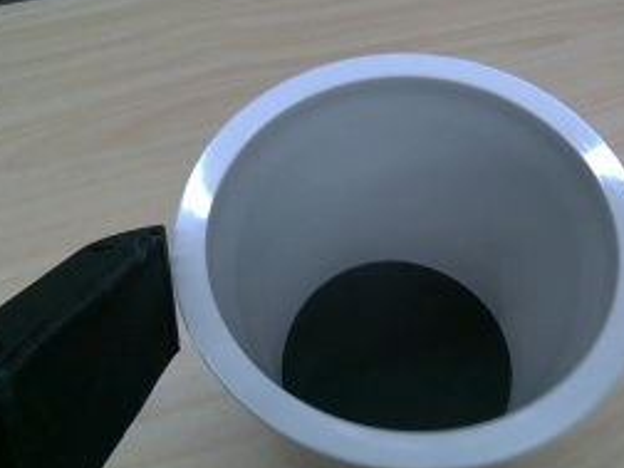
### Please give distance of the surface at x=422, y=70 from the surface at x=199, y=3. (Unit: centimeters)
20.4 cm

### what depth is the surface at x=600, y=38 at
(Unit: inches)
9.7 in

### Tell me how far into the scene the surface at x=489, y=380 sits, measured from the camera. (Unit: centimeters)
13.9 cm

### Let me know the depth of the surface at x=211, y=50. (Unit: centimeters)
26.3 cm

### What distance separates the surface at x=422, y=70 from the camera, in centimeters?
11.6 cm

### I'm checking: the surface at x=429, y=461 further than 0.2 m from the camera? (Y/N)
N

